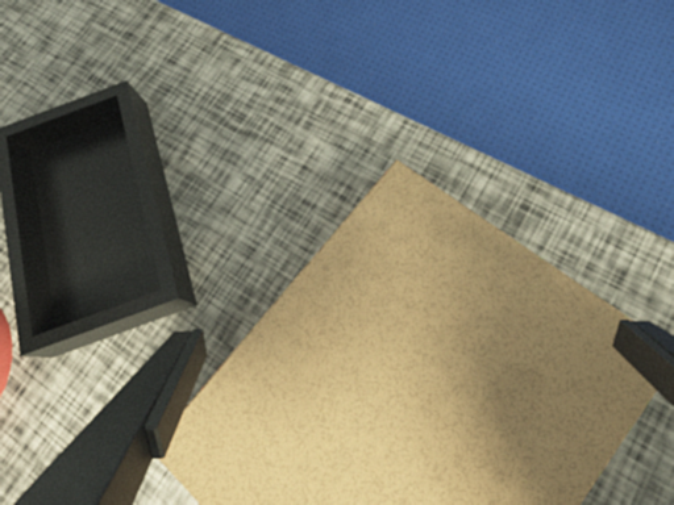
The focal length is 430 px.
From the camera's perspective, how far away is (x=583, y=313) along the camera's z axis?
12.0cm

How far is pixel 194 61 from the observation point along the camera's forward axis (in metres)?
0.185

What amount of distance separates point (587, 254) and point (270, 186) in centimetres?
11.5

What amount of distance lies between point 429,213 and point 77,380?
13.5 centimetres

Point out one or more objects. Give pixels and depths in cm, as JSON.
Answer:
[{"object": "tray", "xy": [88, 224], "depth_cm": 16.6}, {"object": "box", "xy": [415, 372], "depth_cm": 12.1}]

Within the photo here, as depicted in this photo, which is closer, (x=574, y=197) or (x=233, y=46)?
(x=574, y=197)

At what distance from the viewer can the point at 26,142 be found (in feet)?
0.567

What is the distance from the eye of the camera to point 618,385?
11.5 centimetres

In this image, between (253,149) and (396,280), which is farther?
(253,149)

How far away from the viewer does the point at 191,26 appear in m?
0.190

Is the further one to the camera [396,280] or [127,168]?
[127,168]

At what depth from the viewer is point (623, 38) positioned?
85.6cm

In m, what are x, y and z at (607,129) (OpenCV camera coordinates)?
(0.507, -0.231, 0.810)

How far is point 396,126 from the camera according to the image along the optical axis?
16.6cm

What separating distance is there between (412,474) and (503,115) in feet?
2.798

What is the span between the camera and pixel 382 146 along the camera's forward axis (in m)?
0.164

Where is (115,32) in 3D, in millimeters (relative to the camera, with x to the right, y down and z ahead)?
(-100, -99, 194)

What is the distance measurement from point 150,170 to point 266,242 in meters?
0.050
